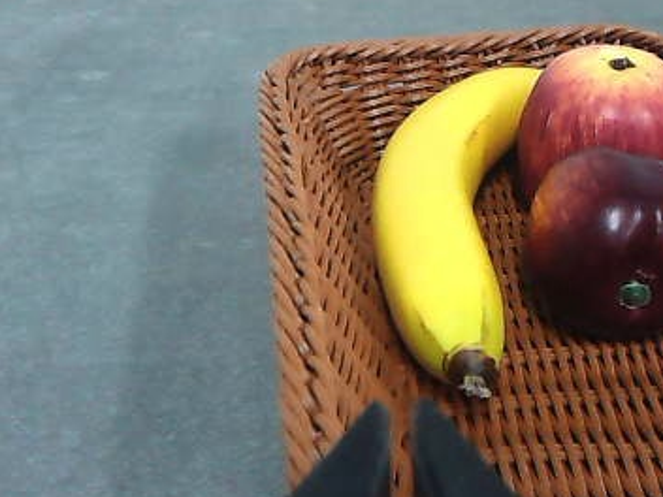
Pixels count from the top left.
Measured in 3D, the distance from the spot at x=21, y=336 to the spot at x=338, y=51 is 18 centimetres.
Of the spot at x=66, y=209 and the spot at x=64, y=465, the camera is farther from the spot at x=66, y=209.
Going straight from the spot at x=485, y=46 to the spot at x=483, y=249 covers 14 centimetres.
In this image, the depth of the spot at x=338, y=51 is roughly 38 centimetres.
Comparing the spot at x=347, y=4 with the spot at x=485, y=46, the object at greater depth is the spot at x=347, y=4.
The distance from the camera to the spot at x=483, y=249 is 28 centimetres.
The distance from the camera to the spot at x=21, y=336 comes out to 32 centimetres.
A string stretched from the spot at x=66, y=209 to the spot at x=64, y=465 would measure 15 centimetres.
